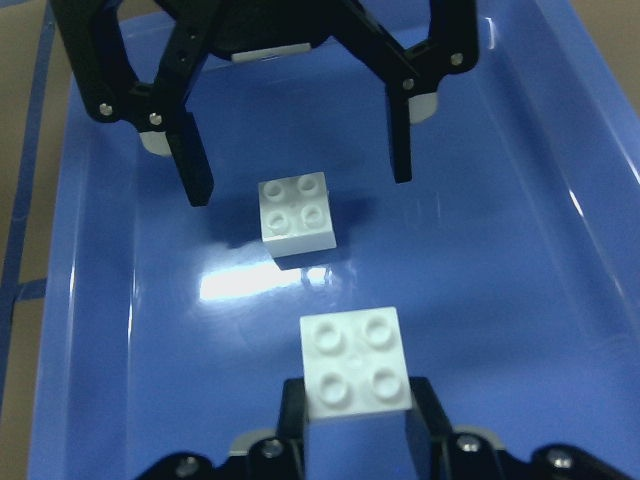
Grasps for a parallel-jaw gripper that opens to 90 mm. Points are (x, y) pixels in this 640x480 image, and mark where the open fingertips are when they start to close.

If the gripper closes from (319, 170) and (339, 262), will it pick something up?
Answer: No

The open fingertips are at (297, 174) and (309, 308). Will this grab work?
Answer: No

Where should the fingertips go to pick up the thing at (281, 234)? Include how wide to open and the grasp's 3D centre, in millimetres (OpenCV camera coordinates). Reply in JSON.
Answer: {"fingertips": [[230, 243], [377, 229]], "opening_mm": 69, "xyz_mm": [-9, -1, 215]}

